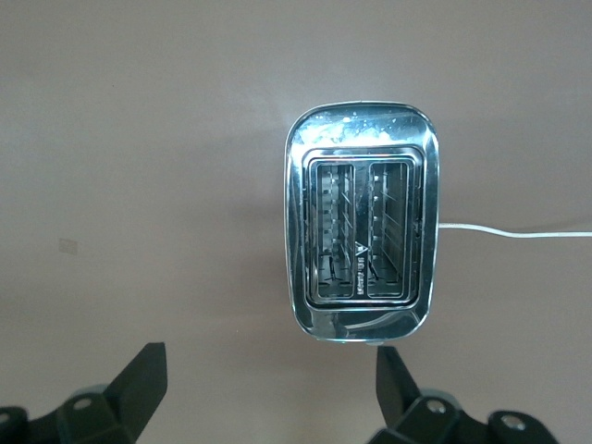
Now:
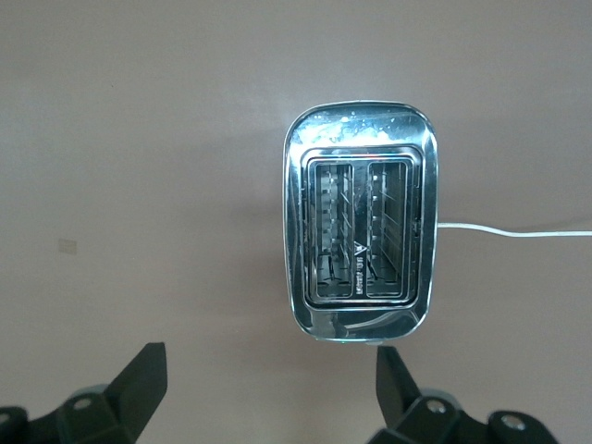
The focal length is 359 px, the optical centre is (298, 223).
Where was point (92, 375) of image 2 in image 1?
[92, 374]
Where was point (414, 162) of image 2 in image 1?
[416, 162]
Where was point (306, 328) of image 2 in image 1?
[307, 329]
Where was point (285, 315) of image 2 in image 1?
[286, 316]
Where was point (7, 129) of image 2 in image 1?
[9, 129]
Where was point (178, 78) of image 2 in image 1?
[179, 78]
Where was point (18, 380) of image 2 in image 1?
[19, 380]
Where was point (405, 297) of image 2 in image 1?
[406, 297]
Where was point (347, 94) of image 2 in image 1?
[348, 95]
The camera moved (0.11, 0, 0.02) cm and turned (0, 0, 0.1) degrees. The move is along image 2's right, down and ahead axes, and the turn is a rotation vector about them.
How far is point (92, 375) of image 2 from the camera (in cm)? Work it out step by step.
In image 1: (92, 374)
Lens distortion: small
Without the rotation = (92, 374) rotated by (0, 0, -0.1) degrees = (92, 374)
Disparity in y = 374 - 375 = -1 px, too small to triangulate
Estimated depth: about 61.1 cm
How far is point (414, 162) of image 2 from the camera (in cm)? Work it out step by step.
In image 1: (416, 162)
Lens distortion: small
Without the rotation = (416, 162) rotated by (0, 0, -0.1) degrees = (416, 162)
Disparity in x = 416 - 414 = 2 px, too small to triangulate
Estimated depth: about 34.8 cm
